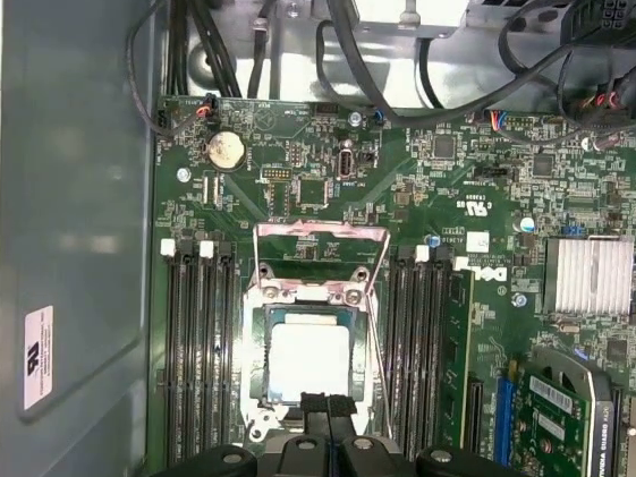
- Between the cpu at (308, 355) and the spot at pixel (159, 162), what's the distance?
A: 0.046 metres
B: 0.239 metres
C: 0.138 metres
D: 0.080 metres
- C
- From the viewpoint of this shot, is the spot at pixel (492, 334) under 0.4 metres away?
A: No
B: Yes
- B
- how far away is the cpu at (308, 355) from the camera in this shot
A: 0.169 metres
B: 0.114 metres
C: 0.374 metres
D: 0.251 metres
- D
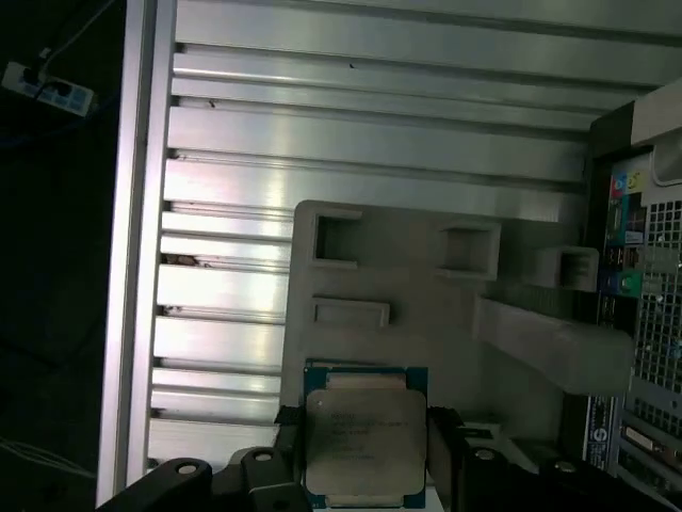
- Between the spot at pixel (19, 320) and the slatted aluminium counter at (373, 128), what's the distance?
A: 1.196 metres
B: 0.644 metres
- A
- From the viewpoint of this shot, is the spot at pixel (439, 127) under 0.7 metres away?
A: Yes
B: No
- A
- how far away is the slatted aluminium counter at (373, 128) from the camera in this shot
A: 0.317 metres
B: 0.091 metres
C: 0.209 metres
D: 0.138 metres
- A
